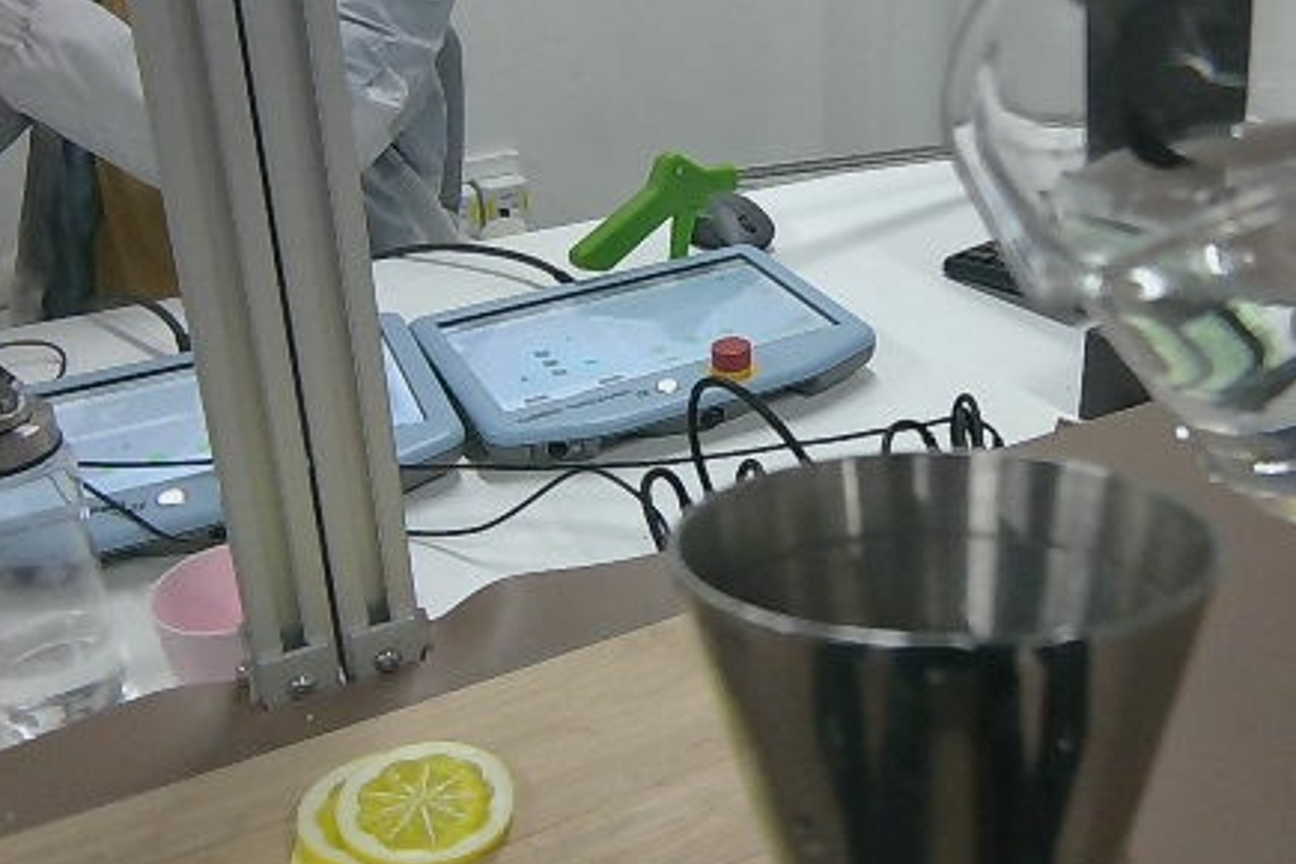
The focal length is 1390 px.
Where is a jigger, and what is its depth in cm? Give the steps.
Pixel: (919, 755)
Opposite edges: (731, 726), (1163, 726)
Apparent span = 1163 - 731 = 432 px
Actual span ≈ 4.0 cm
Distance = focal length * actual span / apparent span = 1390 * 4.0 / 432 = 12.9 cm
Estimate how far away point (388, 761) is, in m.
0.479
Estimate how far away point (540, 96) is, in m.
2.644
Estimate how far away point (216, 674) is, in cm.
61.5
